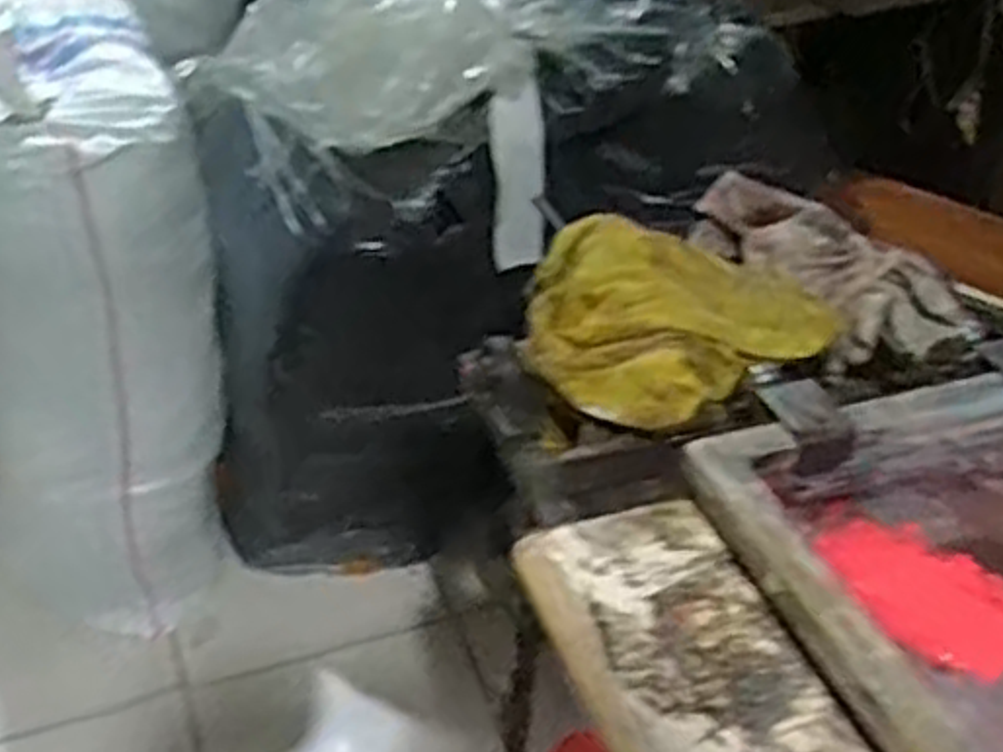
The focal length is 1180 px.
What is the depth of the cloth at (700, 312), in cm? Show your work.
Endpoints: (550, 243), (830, 348)
Real size ≈ 26.8 cm
Apparent size = √((830 - 550)² + (348 - 243)²) = 299 px
Depth = focal length × real size / apparent size = 1180 × 26.8 / 299 = 105.8 cm
